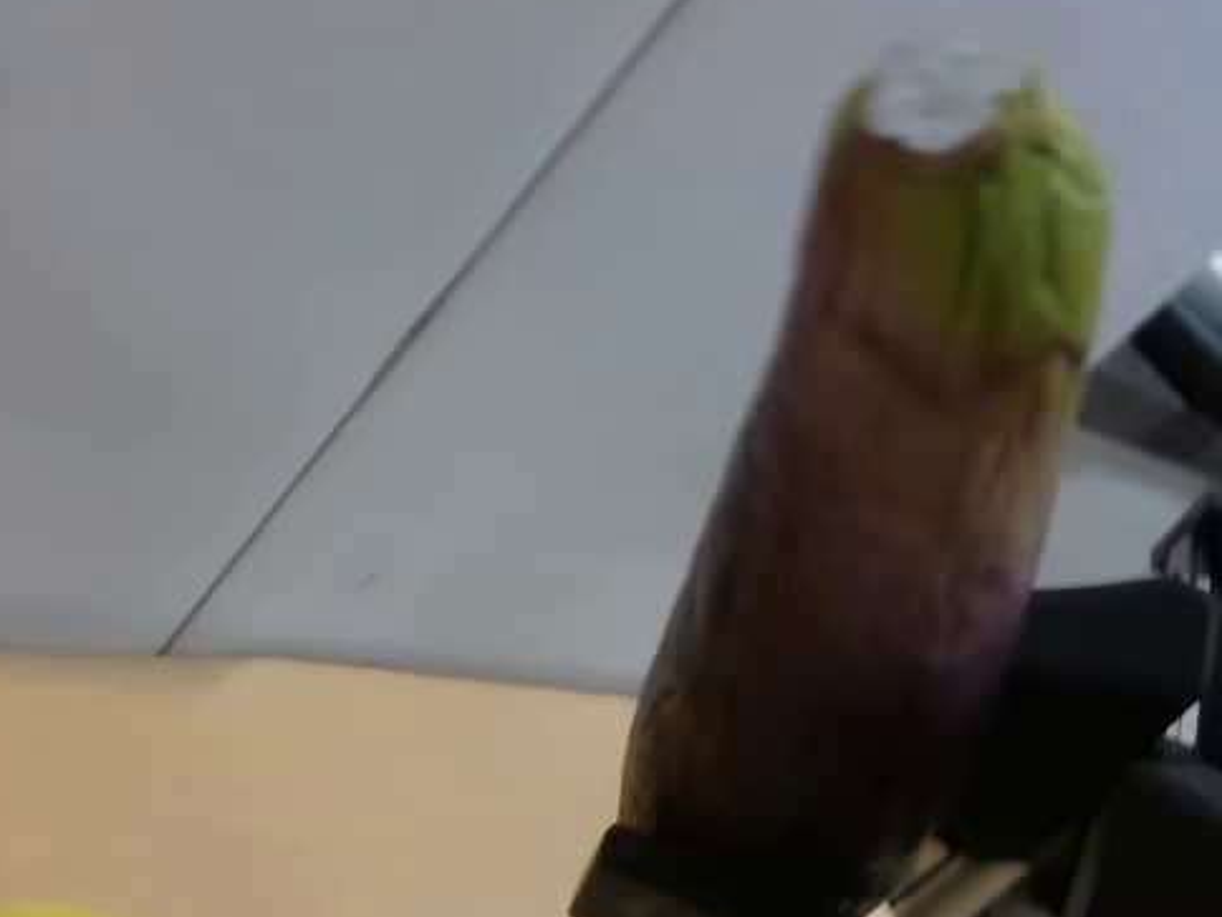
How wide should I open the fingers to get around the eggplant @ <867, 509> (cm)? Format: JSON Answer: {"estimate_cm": 3.3}
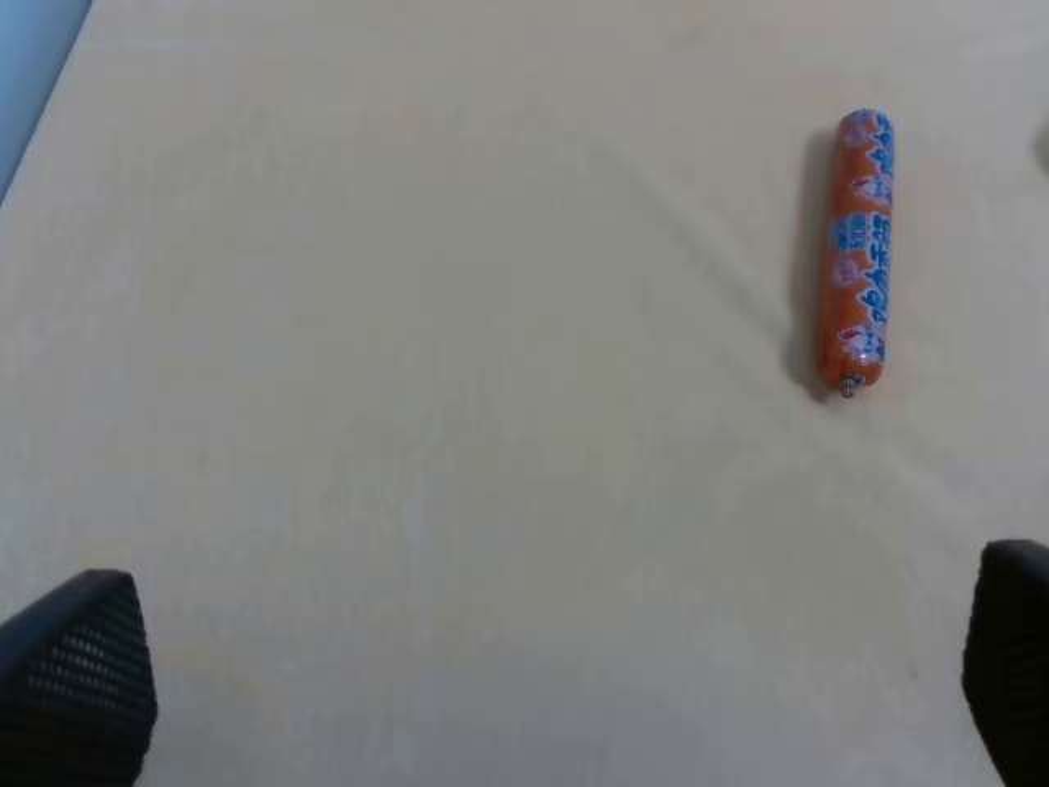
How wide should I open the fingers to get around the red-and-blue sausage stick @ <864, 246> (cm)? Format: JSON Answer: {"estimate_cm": 2.7}
